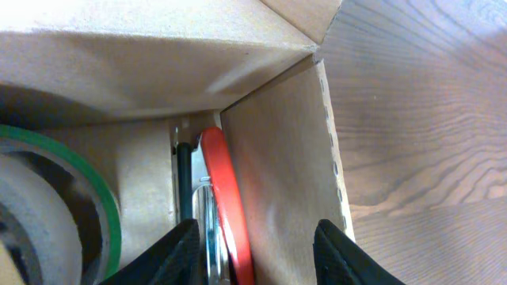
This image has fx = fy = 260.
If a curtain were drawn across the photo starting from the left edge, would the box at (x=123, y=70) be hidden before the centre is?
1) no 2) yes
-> 2
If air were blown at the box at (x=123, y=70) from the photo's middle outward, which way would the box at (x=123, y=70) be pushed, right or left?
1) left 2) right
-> 1
